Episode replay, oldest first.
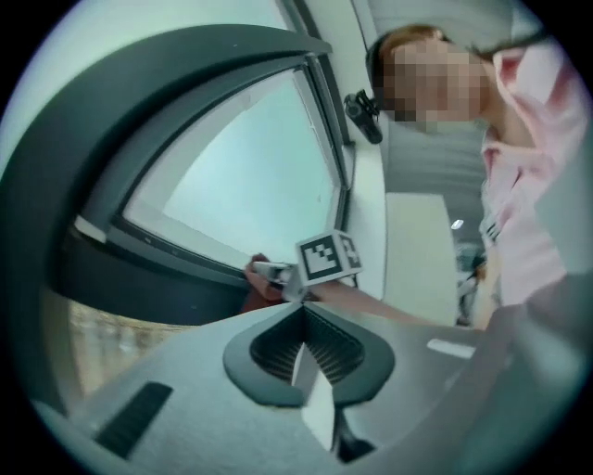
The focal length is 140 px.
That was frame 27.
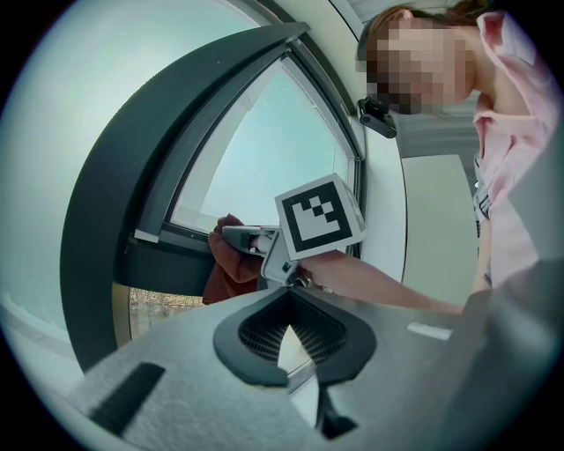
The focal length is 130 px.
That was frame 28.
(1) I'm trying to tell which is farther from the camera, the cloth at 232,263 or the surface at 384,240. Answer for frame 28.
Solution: The surface at 384,240.
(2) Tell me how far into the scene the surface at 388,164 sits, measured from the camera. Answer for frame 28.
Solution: 75.0 cm.
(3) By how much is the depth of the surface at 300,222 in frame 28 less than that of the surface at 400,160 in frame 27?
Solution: 131.2 cm.
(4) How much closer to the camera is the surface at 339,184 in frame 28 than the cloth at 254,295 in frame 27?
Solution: 12.7 cm.
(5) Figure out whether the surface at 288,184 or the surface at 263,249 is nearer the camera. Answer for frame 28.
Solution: The surface at 263,249.
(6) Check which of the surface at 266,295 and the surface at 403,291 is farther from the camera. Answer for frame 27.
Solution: The surface at 403,291.
